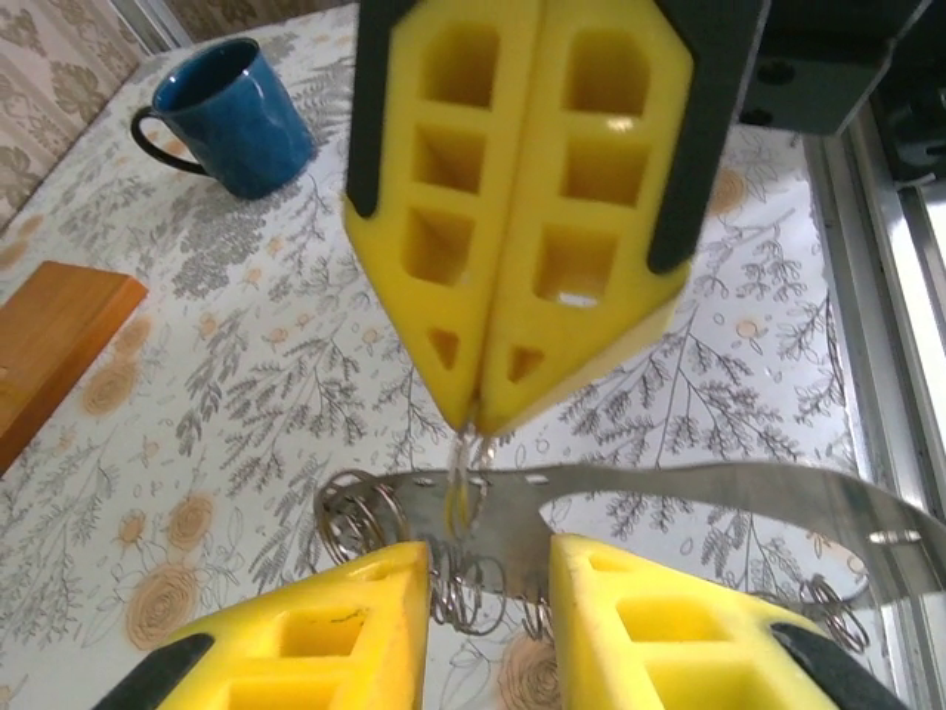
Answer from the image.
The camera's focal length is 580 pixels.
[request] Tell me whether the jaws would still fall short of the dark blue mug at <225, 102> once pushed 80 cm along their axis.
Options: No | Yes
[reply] No
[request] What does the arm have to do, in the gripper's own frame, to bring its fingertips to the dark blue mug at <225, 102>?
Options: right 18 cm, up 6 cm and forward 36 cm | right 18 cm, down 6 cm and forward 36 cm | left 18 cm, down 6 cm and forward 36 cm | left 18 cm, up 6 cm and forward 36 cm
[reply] left 18 cm, up 6 cm and forward 36 cm
